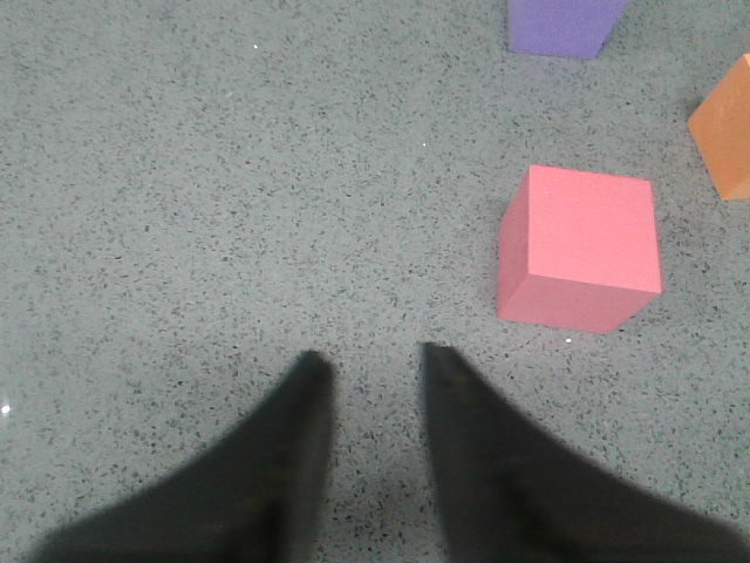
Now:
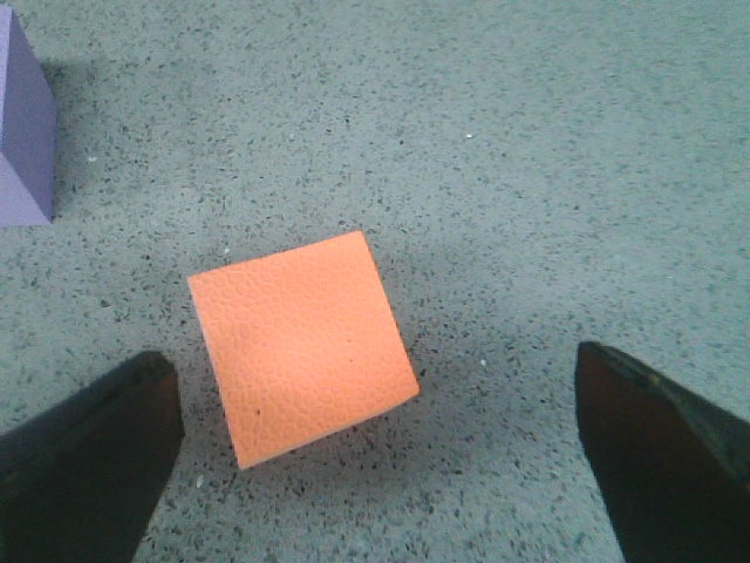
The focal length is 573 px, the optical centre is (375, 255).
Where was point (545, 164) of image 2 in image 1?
out of view
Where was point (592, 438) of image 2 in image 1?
on the gripper
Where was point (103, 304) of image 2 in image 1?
[626, 101]
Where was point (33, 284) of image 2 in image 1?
[586, 86]
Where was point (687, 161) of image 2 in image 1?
out of view
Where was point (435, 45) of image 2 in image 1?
out of view
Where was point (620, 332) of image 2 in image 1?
out of view
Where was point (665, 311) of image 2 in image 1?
out of view
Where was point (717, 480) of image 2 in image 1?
on the gripper
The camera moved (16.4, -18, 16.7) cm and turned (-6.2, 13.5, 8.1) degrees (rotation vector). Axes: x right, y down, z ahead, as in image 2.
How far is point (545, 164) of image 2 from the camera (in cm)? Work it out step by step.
Same point in image 1: out of view, so can't triangulate
Estimated depth ≈ 30.1 cm
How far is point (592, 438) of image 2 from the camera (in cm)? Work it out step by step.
Same point in image 1: it moves with the camera, so can't triangulate
Estimated depth ≈ 9.7 cm
